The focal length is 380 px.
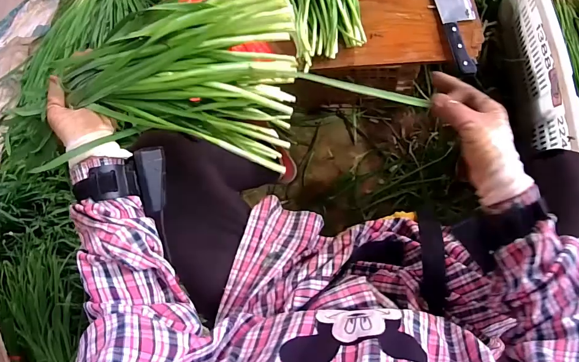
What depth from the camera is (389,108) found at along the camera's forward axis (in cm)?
86.4

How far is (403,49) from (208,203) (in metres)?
0.39

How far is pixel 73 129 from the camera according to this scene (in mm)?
352

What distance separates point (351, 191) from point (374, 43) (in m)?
0.39

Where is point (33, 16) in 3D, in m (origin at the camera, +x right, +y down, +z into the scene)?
(-0.918, -0.562, 1.017)

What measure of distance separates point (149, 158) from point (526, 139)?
75.4 cm

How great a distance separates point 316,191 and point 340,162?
90mm

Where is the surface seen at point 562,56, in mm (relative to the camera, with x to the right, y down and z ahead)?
(443, -179, 461)

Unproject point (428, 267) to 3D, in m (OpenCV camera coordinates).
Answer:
(0.173, 0.111, 0.439)

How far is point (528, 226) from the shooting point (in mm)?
316

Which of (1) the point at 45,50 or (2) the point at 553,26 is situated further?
(1) the point at 45,50

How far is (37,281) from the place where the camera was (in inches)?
28.93

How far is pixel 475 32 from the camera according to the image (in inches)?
21.87

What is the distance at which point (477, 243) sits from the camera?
364 millimetres

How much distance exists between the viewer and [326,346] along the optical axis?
290 mm

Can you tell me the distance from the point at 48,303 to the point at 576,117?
1.11 m

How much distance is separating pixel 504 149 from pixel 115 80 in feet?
1.32

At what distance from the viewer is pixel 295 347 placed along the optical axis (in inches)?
11.64

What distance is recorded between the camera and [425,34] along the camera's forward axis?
22.25 inches
